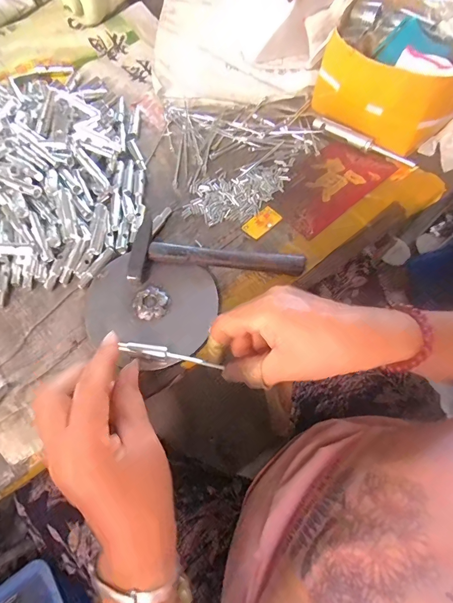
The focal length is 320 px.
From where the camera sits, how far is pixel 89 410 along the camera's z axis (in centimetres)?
21.7

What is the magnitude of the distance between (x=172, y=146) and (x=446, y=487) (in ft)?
1.452

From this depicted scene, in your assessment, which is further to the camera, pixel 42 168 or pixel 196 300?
pixel 42 168

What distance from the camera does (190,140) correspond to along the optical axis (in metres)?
0.421

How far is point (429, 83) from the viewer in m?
0.332

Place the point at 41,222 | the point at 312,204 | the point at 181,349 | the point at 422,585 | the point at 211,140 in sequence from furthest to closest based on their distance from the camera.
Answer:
the point at 211,140 > the point at 312,204 > the point at 41,222 > the point at 181,349 > the point at 422,585

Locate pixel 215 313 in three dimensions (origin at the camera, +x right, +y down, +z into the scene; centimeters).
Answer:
(-1.0, 1.1, 31.0)

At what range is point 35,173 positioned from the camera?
34.4 centimetres

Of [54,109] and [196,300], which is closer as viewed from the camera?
[196,300]

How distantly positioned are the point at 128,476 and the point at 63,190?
0.278m

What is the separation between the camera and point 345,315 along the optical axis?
25.0 centimetres

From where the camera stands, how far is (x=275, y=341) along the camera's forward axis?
0.252 metres

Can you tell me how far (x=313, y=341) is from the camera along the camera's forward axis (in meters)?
0.247

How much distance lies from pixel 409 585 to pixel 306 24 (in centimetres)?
60.4

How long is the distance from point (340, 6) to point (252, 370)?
1.622ft

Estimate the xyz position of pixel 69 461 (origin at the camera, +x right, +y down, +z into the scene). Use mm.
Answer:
(-97, 99, 202)

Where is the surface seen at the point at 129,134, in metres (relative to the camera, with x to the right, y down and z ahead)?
(-0.126, -0.217, 0.422)

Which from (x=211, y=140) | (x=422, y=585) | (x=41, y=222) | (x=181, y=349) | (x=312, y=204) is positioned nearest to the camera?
(x=422, y=585)

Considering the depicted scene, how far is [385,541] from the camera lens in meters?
0.226

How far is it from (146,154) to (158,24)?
277 mm

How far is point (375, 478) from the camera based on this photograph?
0.266 metres

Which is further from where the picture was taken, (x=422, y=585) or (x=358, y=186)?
(x=358, y=186)

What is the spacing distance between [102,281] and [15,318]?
0.090 metres
